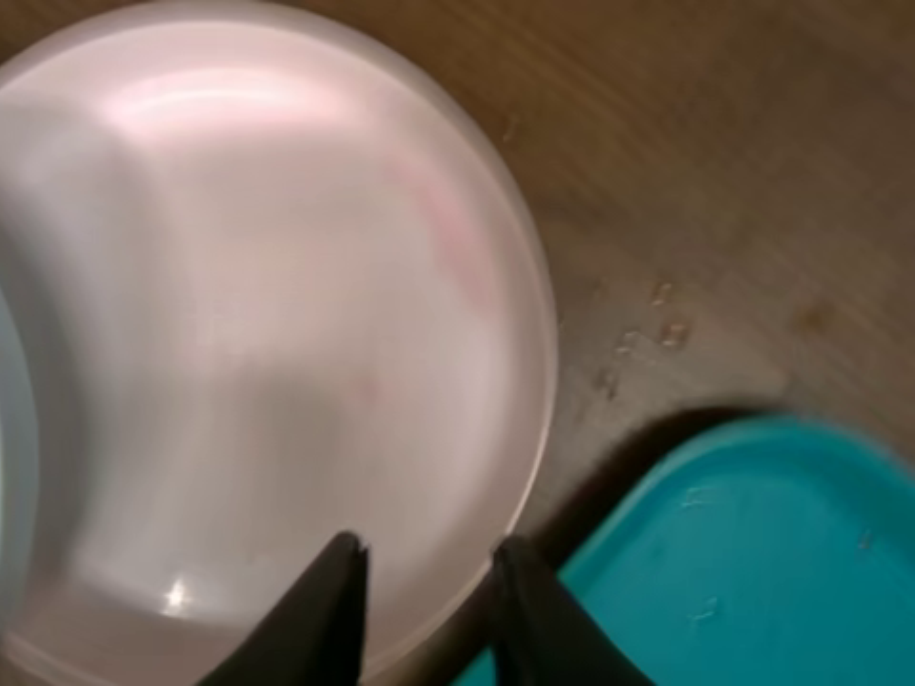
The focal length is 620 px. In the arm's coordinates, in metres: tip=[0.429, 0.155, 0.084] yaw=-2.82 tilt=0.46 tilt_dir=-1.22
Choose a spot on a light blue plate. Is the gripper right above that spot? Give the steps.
Light blue plate: pixel (780, 568)
Spot straight below the gripper: (431, 465)
Gap right in the picture: about 0.101 m
Gap up in the picture: about -0.028 m
Picture right, in the arm's axes = (cos(yaw), sin(yaw)) = (cos(-2.82), sin(-2.82)) = (-0.949, -0.316)
Picture up, in the arm's axes = (-sin(yaw), cos(yaw)) = (0.316, -0.949)
Move = gap right * picture right + gap up * picture up = 0.101 * (-0.949, -0.316) + (-0.028) * (0.316, -0.949) = (-0.105, -0.005) m
Target = tip + move = (0.429, 0.155) + (-0.105, -0.005) = (0.324, 0.150) m
Length of the move = sqrt((-0.105)^2 + (-0.005)^2) = 0.105 m
Lined up (within 0.02 m)? 0.105 >= 0.02, so no
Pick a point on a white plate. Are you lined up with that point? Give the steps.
White plate: pixel (233, 197)
Spot straight below the gripper: (431, 465)
Gap right in the picture: about -0.059 m
Gap up in the picture: about 0.077 m
Picture right, in the arm's axes = (cos(yaw), sin(yaw)) = (cos(-2.82), sin(-2.82)) = (-0.949, -0.316)
Picture up, in the arm's axes = (-sin(yaw), cos(yaw)) = (0.316, -0.949)
Move = gap right * picture right + gap up * picture up = -0.059 * (-0.949, -0.316) + 0.077 * (0.316, -0.949) = (0.080, -0.054) m
Target = tip + move = (0.429, 0.155) + (0.080, -0.054) = (0.509, 0.101) m
Length of the move = sqrt(0.080^2 + (-0.054)^2) = 0.097 m
Lined up (within 0.02 m)? 0.097 >= 0.02, so no
